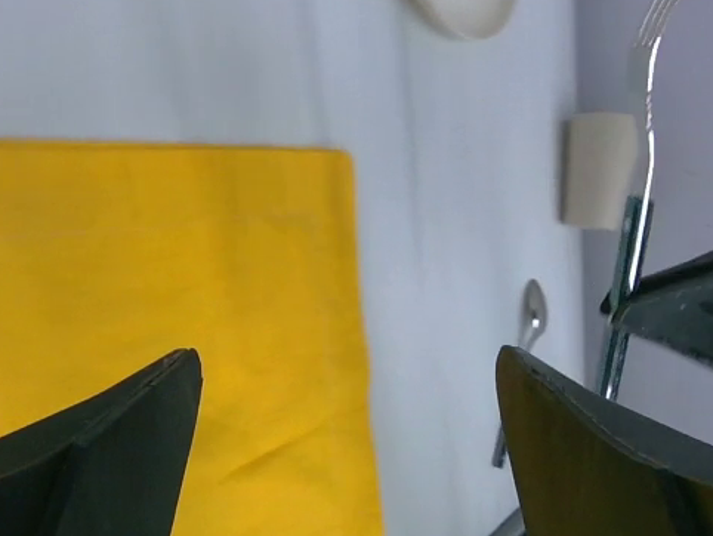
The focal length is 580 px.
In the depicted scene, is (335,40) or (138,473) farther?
(335,40)

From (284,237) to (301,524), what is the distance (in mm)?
200

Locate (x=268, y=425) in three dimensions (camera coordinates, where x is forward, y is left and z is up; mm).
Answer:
(372, 58, -103)

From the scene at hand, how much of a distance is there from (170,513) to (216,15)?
0.971 feet

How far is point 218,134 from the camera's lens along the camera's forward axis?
340mm

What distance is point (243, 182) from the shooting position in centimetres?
35.4

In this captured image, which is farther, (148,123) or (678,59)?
(678,59)

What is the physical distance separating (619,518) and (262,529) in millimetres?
336

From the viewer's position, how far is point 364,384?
0.44m

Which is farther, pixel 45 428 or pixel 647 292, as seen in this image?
pixel 647 292

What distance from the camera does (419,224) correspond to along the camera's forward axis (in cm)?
49.1

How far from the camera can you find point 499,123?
58.5 centimetres

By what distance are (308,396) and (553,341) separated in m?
0.41

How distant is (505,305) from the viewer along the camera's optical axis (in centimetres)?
61.0

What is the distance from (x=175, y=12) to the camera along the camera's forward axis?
0.32 m

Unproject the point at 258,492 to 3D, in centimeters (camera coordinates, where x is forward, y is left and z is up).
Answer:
(36.7, 6.4, -14.5)

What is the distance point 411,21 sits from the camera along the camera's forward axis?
474 millimetres

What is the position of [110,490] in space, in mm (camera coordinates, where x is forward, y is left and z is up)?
(92, 40, -36)

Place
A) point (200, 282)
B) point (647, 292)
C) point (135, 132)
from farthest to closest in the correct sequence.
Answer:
point (200, 282)
point (135, 132)
point (647, 292)

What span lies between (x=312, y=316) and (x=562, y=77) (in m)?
0.48

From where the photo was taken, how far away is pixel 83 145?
282 millimetres

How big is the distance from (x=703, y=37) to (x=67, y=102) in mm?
699

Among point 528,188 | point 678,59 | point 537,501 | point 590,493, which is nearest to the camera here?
point 590,493
